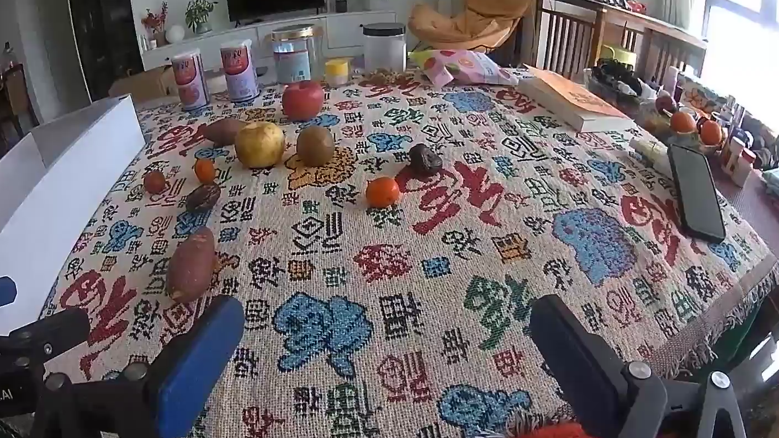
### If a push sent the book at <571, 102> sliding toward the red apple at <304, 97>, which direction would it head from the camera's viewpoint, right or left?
left

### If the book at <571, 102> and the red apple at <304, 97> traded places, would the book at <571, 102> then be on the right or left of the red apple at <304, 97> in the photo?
left

